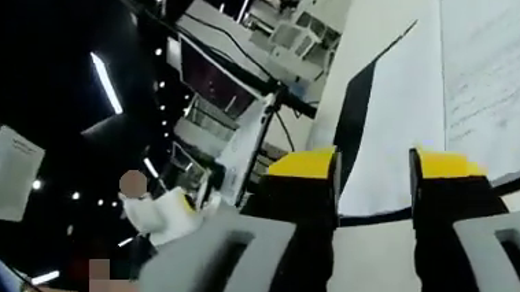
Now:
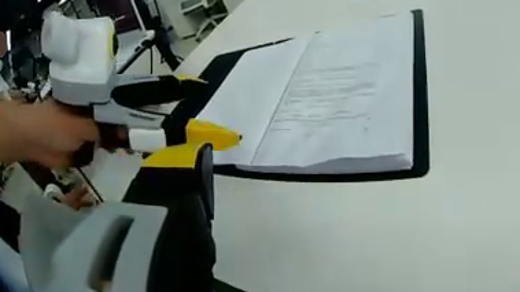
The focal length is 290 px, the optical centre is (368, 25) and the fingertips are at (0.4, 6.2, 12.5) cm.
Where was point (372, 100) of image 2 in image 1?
out of view
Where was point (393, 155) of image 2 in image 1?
out of view
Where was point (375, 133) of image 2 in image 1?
out of view
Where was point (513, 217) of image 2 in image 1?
out of view
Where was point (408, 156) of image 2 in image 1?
out of view
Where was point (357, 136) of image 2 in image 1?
out of view
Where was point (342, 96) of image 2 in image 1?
[517, 53]
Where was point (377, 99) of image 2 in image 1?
out of view
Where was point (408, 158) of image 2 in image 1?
out of view
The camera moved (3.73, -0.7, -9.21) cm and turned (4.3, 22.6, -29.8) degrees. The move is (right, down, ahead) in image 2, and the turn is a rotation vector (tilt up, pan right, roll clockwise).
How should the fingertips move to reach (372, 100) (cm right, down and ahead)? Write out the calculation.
In image 1: out of view, so can't triangulate
Depth by eye ≈ 33.0 cm
Right of the camera ≈ 0.5 cm
Down from the camera ≈ 8.8 cm
From the fingertips = (right, down, depth) − fingertips = (0.5, 8.8, 33.0) − (0.4, 6.2, 12.5) = (0.1, 2.6, 20.5) cm
If I closed now, would that point be between the fingertips? no
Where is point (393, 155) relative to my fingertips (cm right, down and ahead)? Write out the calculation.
In image 1: out of view, so can't triangulate
Depth by eye ≈ 24.4 cm
Right of the camera ≈ 2.2 cm
Down from the camera ≈ 11.9 cm
From the fingertips = (right, down, depth) − fingertips = (2.2, 11.9, 24.4) − (0.4, 6.2, 12.5) = (1.8, 5.7, 11.9) cm
If I closed now, would that point be between the fingertips? no
